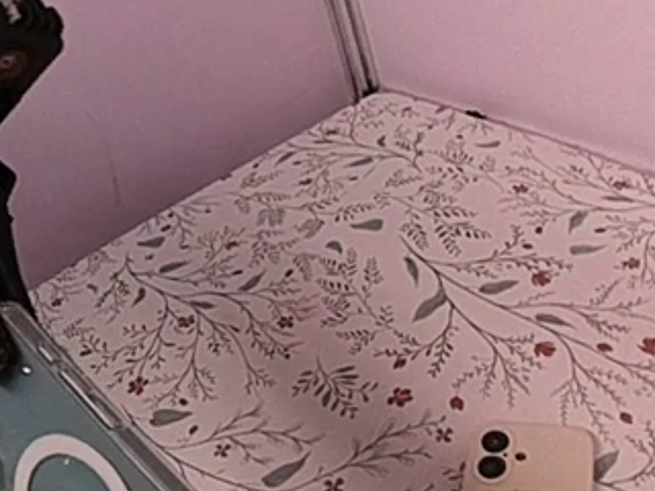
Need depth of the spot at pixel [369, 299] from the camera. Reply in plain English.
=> It's about 545 millimetres away.
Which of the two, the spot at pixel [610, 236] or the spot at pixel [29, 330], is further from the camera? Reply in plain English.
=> I think the spot at pixel [610, 236].
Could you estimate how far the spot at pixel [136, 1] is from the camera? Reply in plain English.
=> I'd say 715 millimetres.
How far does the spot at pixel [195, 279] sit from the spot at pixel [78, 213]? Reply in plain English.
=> That's roughly 224 millimetres.
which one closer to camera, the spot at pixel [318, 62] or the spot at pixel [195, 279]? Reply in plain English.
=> The closer one is the spot at pixel [195, 279].
